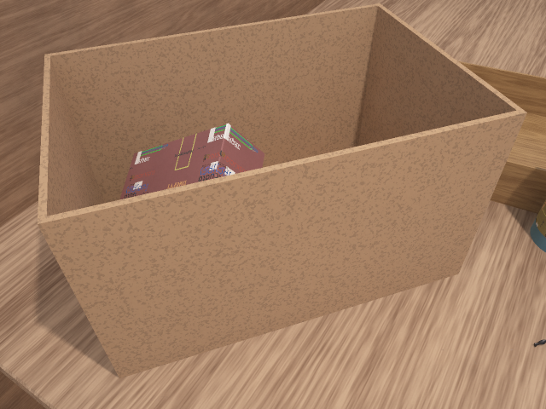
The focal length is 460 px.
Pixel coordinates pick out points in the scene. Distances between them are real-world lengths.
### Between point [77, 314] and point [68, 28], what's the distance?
36.5 centimeters

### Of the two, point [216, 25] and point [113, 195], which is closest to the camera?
point [113, 195]

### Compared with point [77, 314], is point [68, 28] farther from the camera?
yes

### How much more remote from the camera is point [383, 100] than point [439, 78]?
9.4 centimeters

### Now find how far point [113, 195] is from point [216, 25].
44.9 centimeters

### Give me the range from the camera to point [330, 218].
30.7 centimeters

